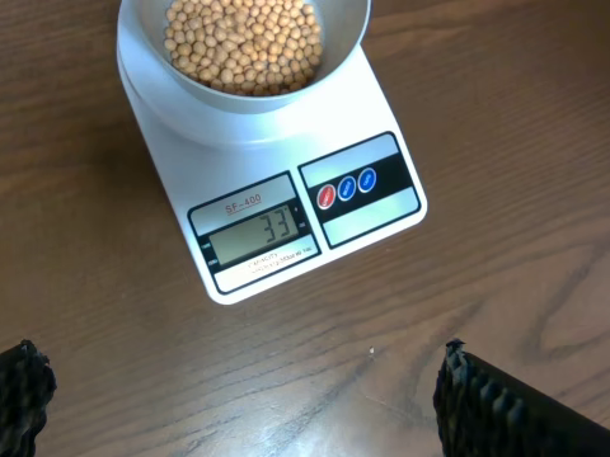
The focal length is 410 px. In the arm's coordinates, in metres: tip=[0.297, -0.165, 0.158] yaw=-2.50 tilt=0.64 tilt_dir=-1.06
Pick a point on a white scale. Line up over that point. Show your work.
White scale: at (290, 179)
Going straight down, the gripper lands at: (218, 328)
Error right in the picture ≈ 0.040 m
Error up in the picture ≈ 0.091 m
Picture right, in the arm's axes = (cos(yaw), sin(yaw)) = (cos(-2.50), sin(-2.50)) = (-0.801, -0.598)
Picture up, in the arm's axes = (-sin(yaw), cos(yaw)) = (0.598, -0.801)
Move = error right × picture right + error up × picture up = 0.040 × (-0.801, -0.598) + 0.091 × (0.598, -0.801) = (0.022, -0.097) m
Goal = tip + move = (0.297, -0.165) + (0.022, -0.097) = (0.319, -0.262) m
Distance to move = √(0.022² + (-0.097)²) = 0.099 m
Lined up before the move (within 0.02 m)? 0.099 ≥ 0.02, so no
